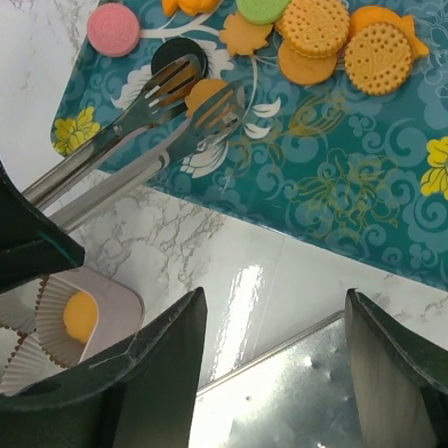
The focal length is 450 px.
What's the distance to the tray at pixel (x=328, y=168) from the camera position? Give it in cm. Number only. 33.3
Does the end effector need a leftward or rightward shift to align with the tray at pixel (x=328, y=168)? right
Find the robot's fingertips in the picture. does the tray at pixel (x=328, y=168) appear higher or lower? higher
